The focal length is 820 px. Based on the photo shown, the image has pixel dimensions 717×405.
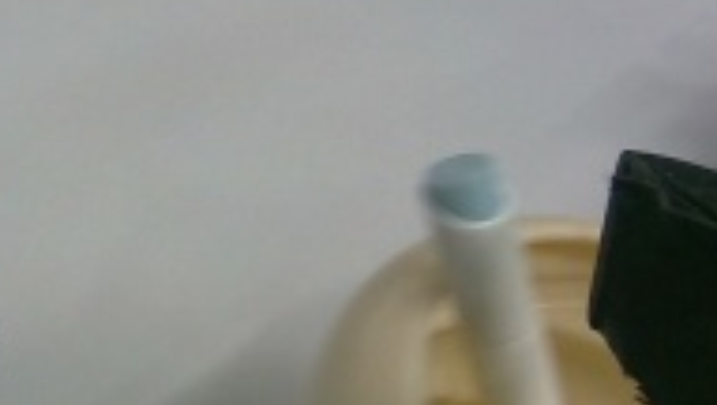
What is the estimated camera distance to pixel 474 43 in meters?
0.377

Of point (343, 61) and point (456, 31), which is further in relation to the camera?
point (456, 31)

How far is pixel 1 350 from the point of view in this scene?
0.689ft

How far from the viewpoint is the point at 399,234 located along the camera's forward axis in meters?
0.283

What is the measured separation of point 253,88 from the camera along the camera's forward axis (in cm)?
31.3

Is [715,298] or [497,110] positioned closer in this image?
[715,298]

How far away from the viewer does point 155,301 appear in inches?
9.30

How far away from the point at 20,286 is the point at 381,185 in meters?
0.131

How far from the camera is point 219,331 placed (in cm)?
23.6

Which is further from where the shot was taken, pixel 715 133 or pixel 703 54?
pixel 703 54

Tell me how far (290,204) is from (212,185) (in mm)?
28

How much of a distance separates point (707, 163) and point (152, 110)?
227mm

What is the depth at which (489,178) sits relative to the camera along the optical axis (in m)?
0.129

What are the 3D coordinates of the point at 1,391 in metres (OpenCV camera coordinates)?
(-0.093, 0.050, 0.203)

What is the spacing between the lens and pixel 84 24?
0.312 m

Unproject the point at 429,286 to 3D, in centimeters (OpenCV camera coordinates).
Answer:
(1.1, 1.4, 14.0)

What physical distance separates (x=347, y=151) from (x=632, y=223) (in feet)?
0.688
